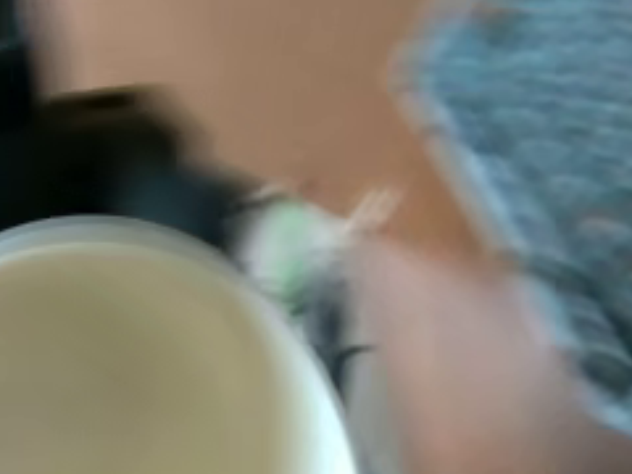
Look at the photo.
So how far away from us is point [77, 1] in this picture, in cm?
around 83.0 cm
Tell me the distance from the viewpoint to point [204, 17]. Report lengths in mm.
around 843 mm
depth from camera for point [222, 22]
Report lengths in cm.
around 84.7 cm
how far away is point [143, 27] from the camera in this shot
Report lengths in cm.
around 84.6 cm
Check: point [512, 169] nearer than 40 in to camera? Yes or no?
yes
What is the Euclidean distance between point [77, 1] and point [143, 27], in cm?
around 6.5 cm
